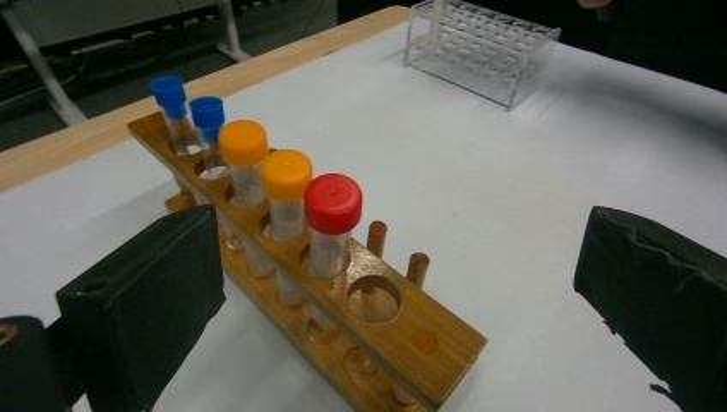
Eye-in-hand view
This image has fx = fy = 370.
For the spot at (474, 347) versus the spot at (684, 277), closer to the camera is the spot at (684, 277).
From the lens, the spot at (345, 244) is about 14.8 cm away.
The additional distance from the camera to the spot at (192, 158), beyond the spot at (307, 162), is 5.8 cm.
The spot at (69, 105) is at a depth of 139.5 cm.
